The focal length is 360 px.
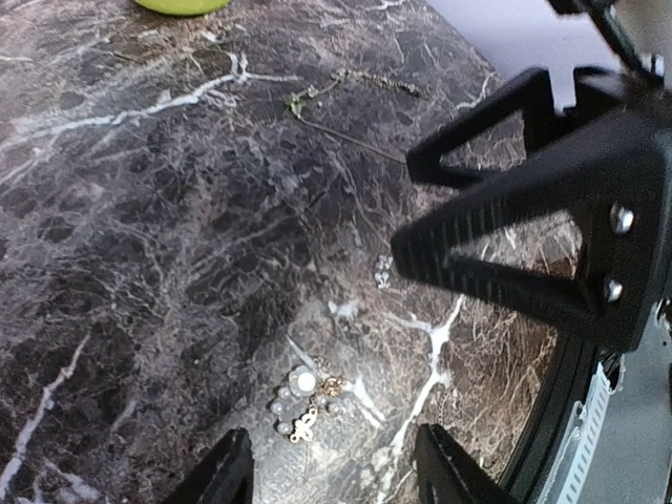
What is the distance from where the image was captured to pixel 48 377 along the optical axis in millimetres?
118

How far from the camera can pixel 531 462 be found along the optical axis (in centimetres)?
21.7

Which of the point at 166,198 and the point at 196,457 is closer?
the point at 196,457

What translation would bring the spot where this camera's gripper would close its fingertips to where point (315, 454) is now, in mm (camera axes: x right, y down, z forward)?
(-8, 45, 67)

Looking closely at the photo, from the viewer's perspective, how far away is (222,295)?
169 mm

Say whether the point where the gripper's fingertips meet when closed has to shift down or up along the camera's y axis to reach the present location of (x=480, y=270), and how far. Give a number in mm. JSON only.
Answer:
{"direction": "up", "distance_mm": 49}

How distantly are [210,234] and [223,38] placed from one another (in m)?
0.16

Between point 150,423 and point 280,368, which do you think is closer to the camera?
point 150,423

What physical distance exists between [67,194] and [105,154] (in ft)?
0.10

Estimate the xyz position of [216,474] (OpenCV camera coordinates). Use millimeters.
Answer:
(-25, 49, 68)

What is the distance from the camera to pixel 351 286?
0.20 meters

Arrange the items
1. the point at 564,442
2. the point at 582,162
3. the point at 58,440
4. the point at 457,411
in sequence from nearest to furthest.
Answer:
the point at 582,162, the point at 58,440, the point at 457,411, the point at 564,442

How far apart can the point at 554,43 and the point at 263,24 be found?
45.5 centimetres

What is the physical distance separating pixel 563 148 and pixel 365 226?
0.15 metres

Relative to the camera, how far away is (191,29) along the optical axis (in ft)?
0.72

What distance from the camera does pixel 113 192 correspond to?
0.16 metres

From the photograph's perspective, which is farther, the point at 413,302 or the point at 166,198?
the point at 413,302

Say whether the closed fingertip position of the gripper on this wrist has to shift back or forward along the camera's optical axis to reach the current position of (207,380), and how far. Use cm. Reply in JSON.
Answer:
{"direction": "forward", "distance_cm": 5.9}

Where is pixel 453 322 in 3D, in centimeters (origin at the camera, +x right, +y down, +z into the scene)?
(8.3, 4.6, 22.7)

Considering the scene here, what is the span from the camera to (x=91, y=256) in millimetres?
145

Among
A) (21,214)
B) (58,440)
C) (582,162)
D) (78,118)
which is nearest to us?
(582,162)

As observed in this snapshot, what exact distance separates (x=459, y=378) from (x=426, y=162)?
14.1cm

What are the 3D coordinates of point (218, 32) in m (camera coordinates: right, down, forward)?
(-0.083, -0.168, 0.231)

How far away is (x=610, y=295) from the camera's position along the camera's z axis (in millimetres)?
76

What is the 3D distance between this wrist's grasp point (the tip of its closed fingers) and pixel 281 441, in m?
0.08

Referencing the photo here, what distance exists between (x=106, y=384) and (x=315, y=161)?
0.17 meters

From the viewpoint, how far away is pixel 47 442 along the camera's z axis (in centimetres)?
10.7
